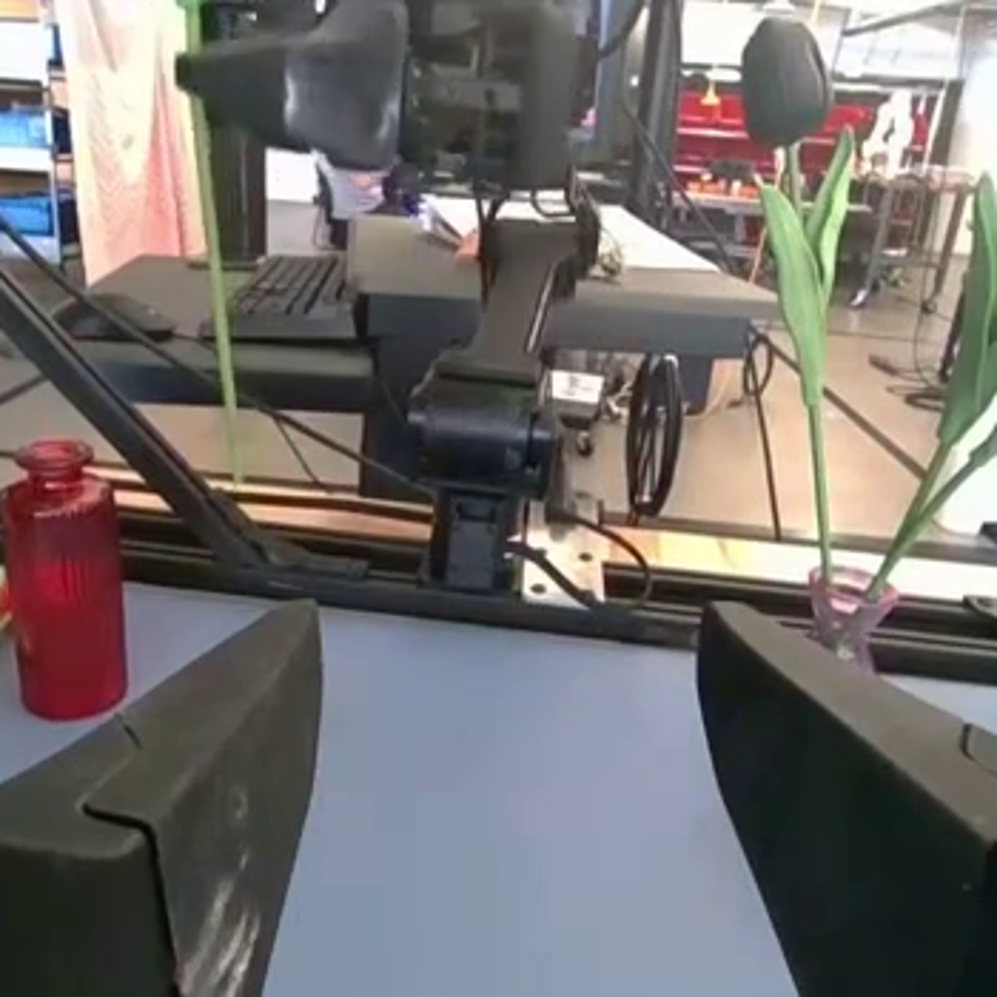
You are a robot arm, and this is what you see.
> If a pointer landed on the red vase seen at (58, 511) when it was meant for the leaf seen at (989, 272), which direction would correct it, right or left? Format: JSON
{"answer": "right"}
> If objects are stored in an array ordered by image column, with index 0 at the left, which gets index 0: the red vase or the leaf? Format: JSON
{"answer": "the red vase"}
